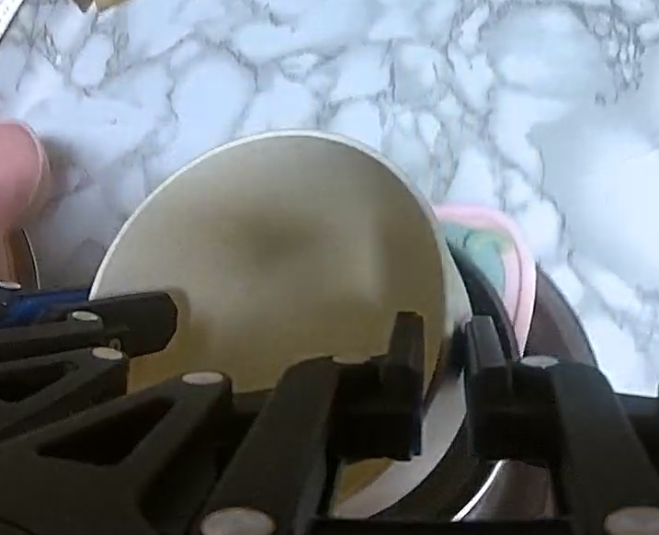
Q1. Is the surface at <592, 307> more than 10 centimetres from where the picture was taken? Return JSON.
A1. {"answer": true}

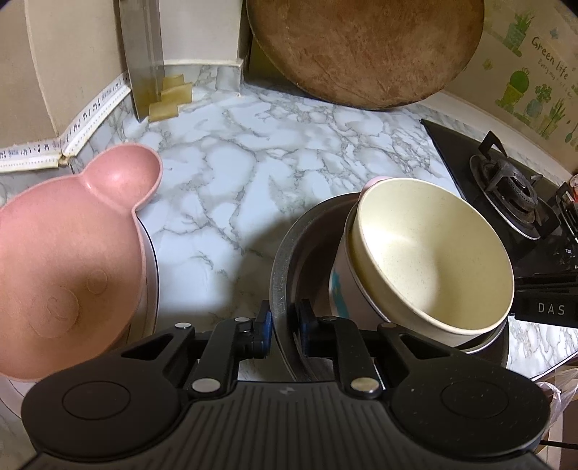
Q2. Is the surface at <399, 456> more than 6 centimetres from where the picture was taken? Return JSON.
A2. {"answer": false}

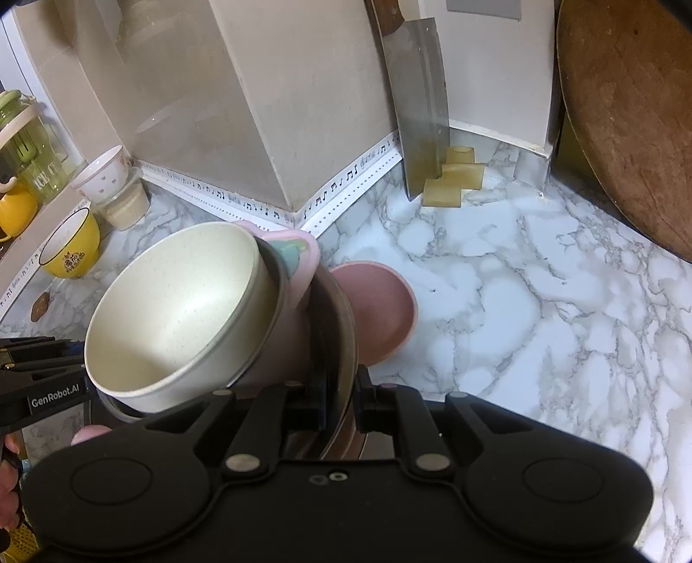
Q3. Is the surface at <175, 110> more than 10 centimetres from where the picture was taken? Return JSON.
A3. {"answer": true}

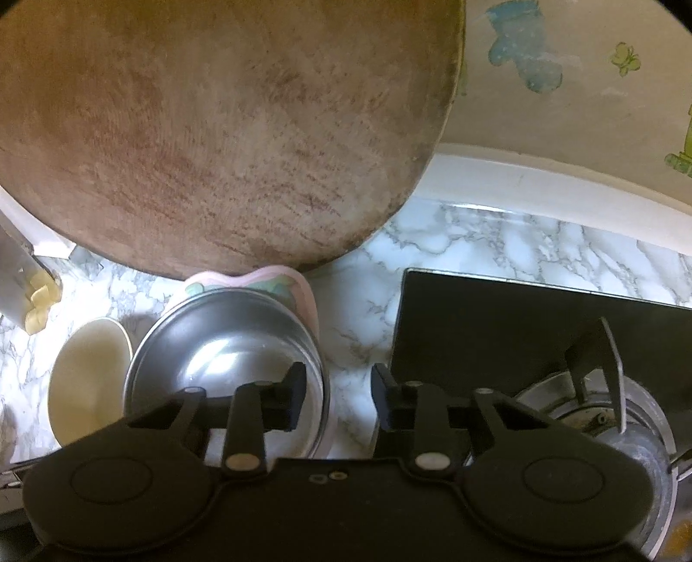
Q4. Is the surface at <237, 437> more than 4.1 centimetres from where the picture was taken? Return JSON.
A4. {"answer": true}

